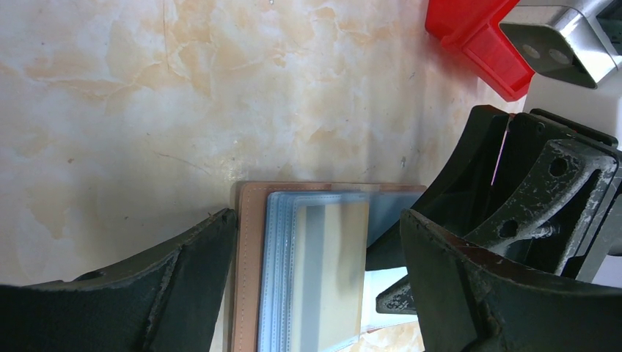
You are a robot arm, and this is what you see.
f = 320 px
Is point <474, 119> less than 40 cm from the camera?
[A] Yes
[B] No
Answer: [A] Yes
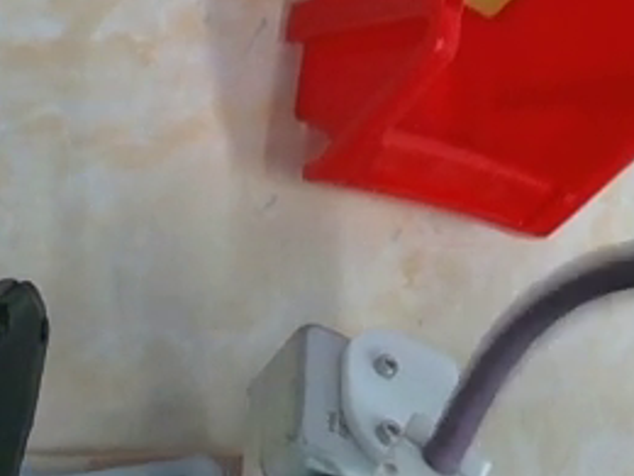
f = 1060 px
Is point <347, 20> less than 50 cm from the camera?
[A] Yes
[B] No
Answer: [A] Yes
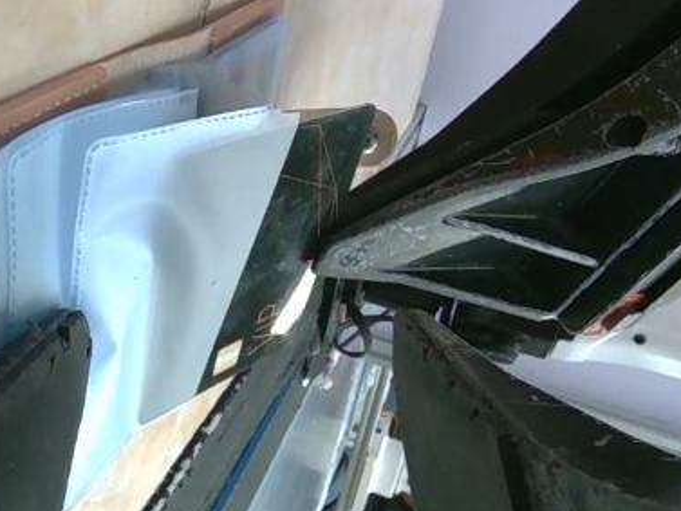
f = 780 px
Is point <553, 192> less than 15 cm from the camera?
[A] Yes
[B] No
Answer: [B] No
